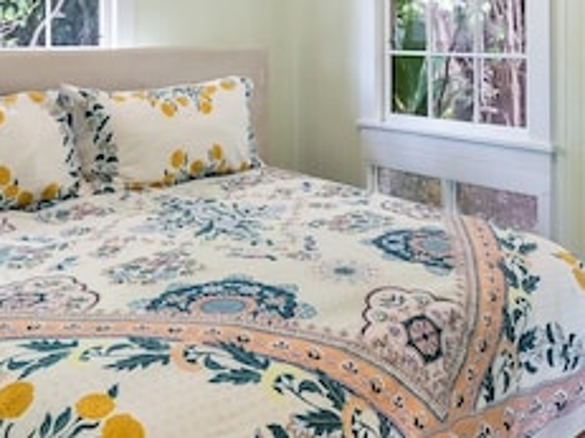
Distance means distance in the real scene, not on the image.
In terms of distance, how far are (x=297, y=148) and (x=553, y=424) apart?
2.54 meters

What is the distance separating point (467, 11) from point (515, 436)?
2.10m

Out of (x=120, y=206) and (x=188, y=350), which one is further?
(x=120, y=206)

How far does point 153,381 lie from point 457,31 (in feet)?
8.35

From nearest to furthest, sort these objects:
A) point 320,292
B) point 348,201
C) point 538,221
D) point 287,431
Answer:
point 287,431
point 320,292
point 348,201
point 538,221

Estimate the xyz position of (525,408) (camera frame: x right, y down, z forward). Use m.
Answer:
(0.56, 0.45, 1.91)

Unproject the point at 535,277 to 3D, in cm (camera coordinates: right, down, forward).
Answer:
(62, 14, 200)

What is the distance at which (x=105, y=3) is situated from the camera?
3.62m

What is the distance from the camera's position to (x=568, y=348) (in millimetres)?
2005

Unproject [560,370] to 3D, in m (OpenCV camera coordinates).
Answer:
(0.67, 0.38, 1.99)

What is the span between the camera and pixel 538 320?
6.34ft

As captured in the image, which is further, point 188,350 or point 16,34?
point 16,34

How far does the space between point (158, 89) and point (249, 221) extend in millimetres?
1194

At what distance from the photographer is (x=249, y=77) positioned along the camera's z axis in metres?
3.95

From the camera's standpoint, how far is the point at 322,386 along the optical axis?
1.50 meters

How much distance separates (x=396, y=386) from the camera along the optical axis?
161cm

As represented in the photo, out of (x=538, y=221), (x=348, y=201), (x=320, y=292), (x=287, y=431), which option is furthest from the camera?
(x=538, y=221)

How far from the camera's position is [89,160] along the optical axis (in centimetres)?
300

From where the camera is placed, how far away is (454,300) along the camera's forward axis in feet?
5.96

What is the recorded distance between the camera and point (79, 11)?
356 centimetres

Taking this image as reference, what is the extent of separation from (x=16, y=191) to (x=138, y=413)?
1.55m

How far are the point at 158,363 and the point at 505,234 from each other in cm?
115
